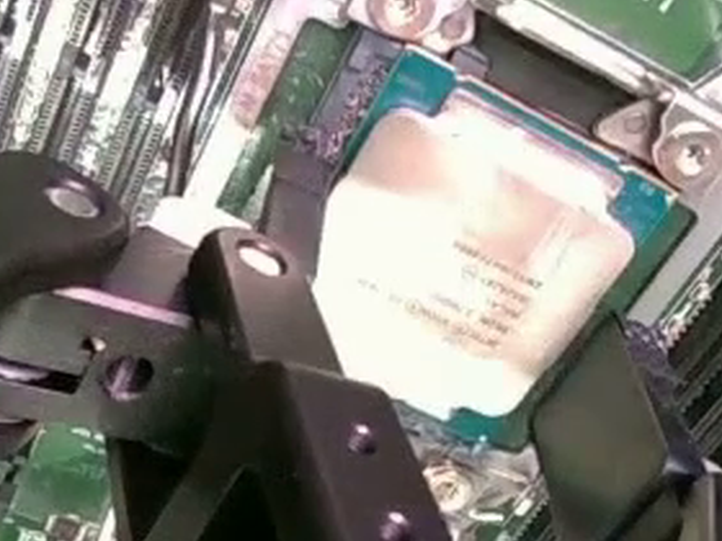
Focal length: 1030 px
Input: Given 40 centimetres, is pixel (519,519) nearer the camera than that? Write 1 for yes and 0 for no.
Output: 1
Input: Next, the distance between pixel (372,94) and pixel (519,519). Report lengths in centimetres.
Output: 8.6 centimetres
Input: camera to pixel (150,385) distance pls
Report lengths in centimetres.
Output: 10.6 centimetres
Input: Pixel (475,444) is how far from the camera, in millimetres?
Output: 172 millimetres
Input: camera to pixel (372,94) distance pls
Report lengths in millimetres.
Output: 144 millimetres
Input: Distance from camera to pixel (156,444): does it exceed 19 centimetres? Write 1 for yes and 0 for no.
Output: 0
